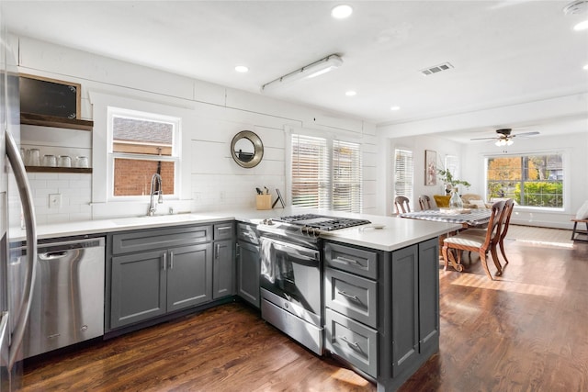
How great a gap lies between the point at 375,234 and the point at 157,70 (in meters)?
2.83

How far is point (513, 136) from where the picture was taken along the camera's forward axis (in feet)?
19.3

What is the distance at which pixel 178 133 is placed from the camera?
10.9 ft

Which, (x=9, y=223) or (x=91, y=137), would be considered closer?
(x=9, y=223)

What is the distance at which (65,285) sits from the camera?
208 centimetres

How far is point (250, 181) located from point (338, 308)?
2367 mm

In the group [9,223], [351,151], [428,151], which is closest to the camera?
[9,223]

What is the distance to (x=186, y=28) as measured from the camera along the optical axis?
2316mm

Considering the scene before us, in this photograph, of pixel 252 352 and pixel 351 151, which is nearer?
pixel 252 352

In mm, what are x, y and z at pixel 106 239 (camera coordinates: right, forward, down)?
(-1454, 2262, 334)

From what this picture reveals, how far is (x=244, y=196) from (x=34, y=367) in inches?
97.8

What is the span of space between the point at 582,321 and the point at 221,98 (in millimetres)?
4279

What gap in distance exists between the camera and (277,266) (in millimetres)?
2393

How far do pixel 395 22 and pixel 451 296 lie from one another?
2.75 meters

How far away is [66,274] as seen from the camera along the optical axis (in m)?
2.08

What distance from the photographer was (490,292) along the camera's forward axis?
329 cm

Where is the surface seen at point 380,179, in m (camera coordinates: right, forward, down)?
(1.74, 5.87, -0.33)

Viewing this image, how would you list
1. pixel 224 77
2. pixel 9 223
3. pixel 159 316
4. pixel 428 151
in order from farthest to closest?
1. pixel 428 151
2. pixel 224 77
3. pixel 159 316
4. pixel 9 223

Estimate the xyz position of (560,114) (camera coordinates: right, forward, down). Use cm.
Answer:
(361, 396, -111)

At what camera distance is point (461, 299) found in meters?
3.10

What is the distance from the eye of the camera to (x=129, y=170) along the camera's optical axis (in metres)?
3.05

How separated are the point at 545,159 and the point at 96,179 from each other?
1010 cm

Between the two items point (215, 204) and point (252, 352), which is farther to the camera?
point (215, 204)
